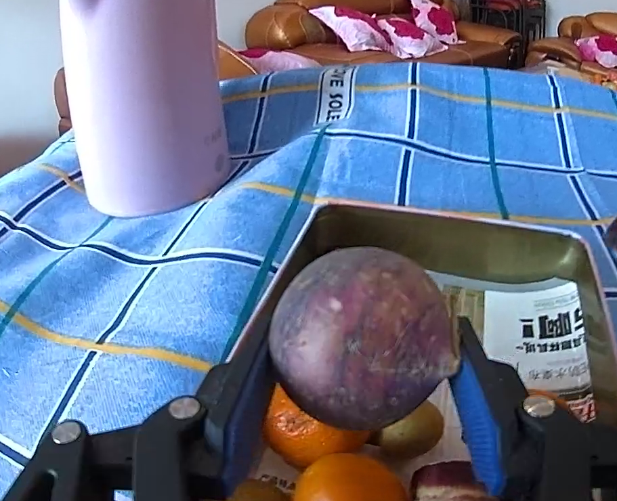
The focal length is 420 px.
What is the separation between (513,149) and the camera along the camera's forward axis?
33.9 centimetres

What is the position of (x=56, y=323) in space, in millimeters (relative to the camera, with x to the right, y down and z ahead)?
(-156, 46, 218)

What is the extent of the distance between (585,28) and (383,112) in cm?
372.4

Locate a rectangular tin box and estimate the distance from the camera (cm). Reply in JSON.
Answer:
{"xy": [441, 227], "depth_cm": 21.6}

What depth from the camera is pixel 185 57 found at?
0.274 m

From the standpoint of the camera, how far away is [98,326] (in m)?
0.219

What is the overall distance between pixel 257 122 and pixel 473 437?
375 mm

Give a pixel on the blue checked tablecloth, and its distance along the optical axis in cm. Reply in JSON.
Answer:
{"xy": [35, 302], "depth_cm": 22.6}

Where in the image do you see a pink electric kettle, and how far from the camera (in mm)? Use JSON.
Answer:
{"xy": [140, 72], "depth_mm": 256}

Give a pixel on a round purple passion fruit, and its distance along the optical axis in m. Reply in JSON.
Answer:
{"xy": [364, 346], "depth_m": 0.090}

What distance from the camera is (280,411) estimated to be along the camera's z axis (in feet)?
0.464

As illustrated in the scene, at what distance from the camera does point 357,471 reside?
121 mm

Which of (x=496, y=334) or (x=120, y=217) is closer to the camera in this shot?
(x=496, y=334)

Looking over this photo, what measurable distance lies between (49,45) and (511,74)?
81.26 inches

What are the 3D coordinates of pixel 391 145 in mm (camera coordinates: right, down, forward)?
(69, -89, 336)

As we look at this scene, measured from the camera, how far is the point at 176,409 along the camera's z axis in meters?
0.081

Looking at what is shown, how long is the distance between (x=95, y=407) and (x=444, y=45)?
2.931 m

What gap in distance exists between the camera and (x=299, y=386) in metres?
0.095

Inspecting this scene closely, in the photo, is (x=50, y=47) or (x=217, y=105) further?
(x=50, y=47)

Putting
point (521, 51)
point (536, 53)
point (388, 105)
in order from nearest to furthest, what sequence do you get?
point (388, 105)
point (536, 53)
point (521, 51)

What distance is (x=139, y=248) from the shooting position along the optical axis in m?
0.278
